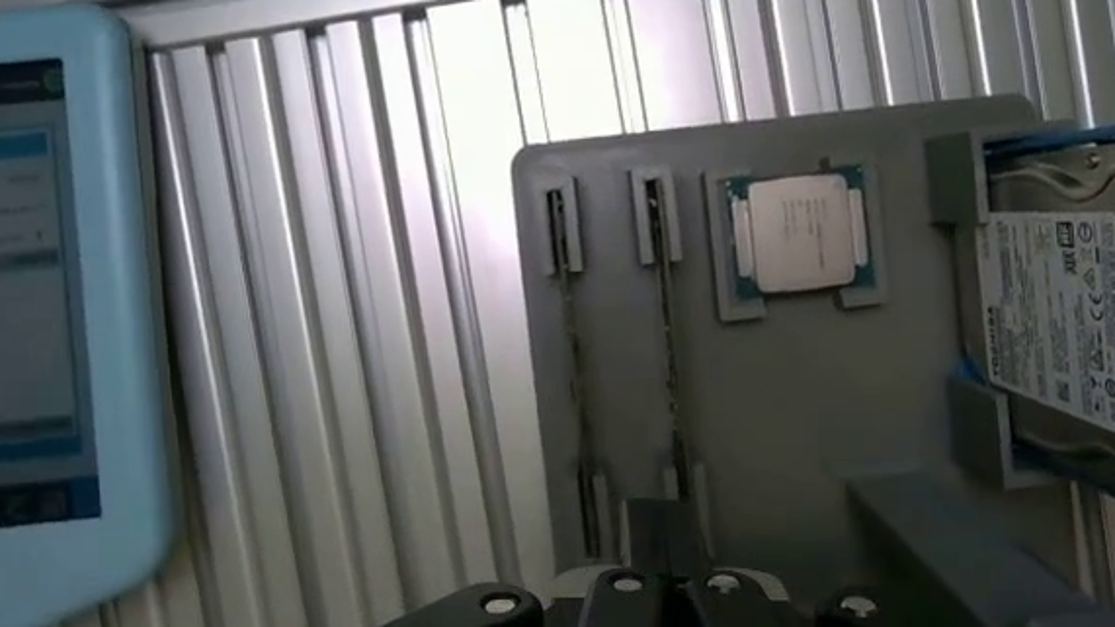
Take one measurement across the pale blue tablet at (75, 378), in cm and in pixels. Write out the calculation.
Real size ≈ 21.5 cm
Edges: (75, 6), (75, 612)
Apparent size = 612 - 6 = 606 px
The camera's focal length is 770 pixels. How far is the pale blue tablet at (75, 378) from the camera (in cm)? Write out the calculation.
Distance from the camera = focal length · real size / apparent size = 770 · 21.5 / 606 = 27.3 cm
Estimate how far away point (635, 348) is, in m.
0.300
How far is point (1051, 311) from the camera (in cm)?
23.5
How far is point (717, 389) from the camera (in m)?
0.301
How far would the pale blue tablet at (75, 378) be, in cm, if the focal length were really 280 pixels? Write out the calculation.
Distance from the camera = focal length · real size / apparent size = 280 · 21.5 / 606 = 9.9 cm
